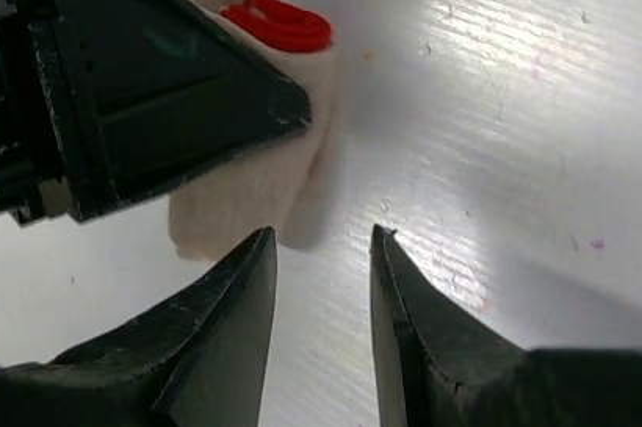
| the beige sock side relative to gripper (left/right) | left |
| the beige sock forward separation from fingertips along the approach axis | 4 centimetres |
